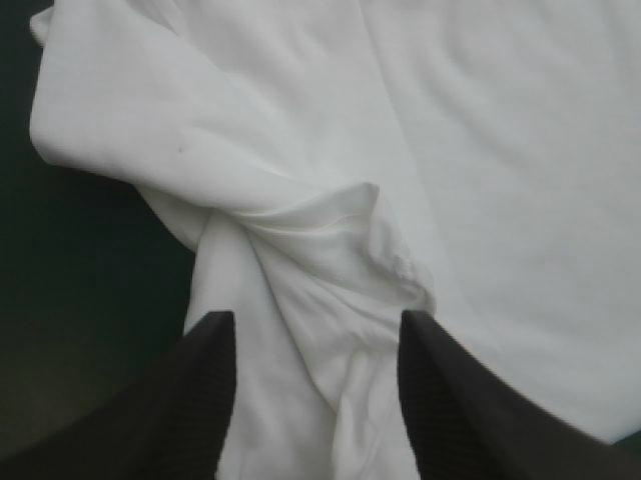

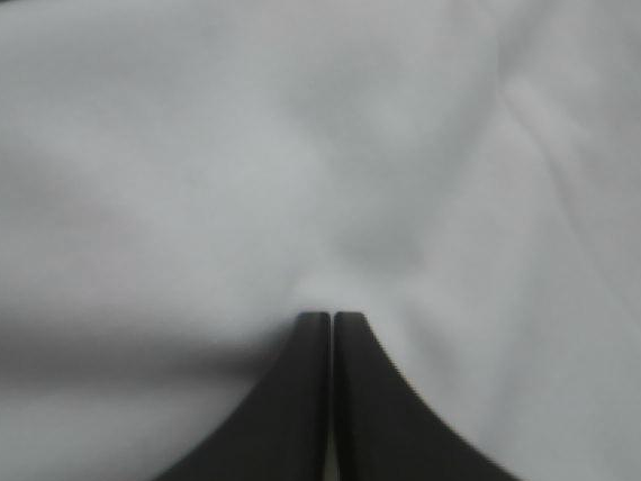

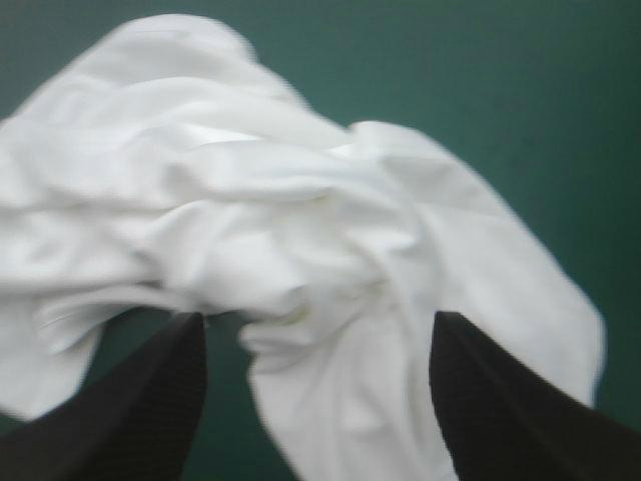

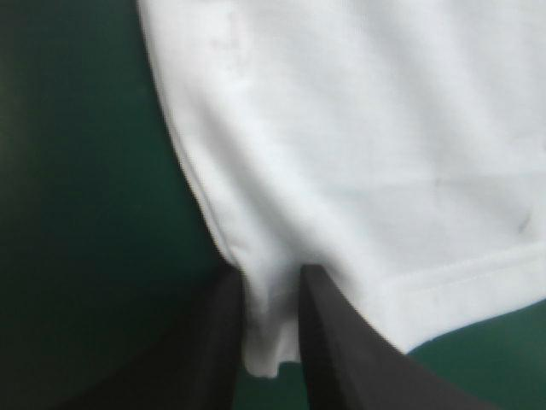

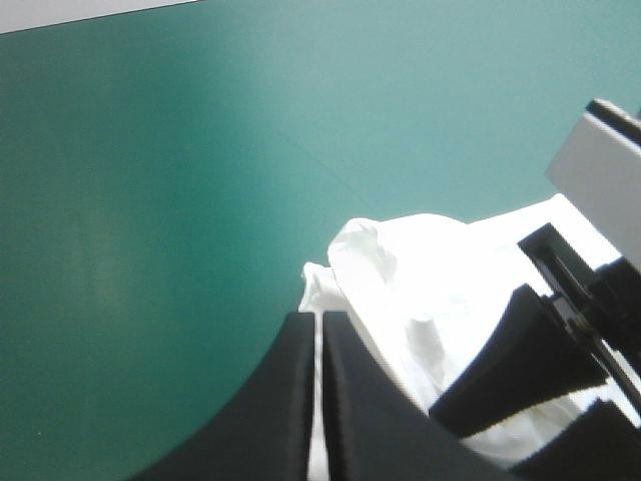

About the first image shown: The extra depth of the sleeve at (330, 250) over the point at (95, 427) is 13.8cm.
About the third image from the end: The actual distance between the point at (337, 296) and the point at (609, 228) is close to 17.7cm.
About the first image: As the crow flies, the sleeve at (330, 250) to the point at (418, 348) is 11.0cm.
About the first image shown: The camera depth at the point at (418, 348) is 10.1cm.
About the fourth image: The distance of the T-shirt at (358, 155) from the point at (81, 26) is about 7.4cm.
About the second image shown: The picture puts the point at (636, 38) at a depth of 20.6cm.
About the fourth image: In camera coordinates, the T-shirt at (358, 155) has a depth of 11.6cm.
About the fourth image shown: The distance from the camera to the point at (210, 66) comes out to 9.7cm.
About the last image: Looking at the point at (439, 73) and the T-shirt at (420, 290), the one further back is the point at (439, 73).
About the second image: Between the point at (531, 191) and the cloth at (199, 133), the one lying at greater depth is the point at (531, 191).
